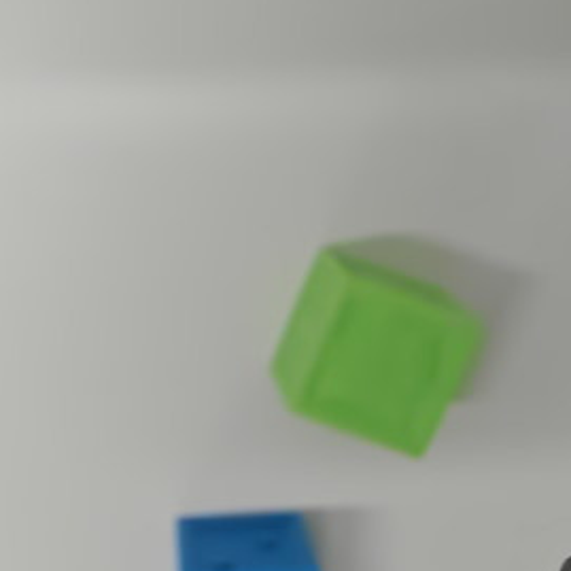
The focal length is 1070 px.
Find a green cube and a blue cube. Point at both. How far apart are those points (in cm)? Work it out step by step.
Green cube: pixel (376, 355), depth ≈ 39.4 cm
Blue cube: pixel (249, 567), depth ≈ 41.8 cm
Gap in the image plane ≈ 9.5 cm
Depth gap = 41.8 − 39.4 = 2.4 cm
Straight-line distance = √(gap in the image plane² + depth gap²) = √(9.5² + 2.4²) = 9.8 cm
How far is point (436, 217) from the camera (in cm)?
43.3
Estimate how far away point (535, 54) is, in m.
0.420
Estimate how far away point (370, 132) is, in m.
0.426
